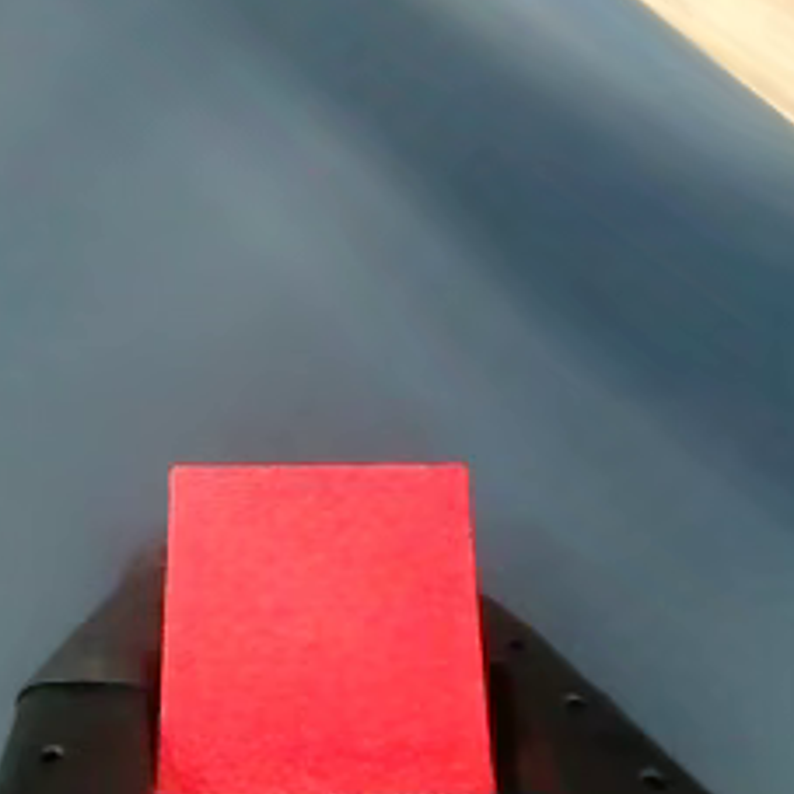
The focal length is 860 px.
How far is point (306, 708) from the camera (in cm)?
11.0
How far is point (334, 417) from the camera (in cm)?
15.6
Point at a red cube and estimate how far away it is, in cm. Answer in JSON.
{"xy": [316, 627], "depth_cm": 11.3}
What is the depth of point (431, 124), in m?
0.179
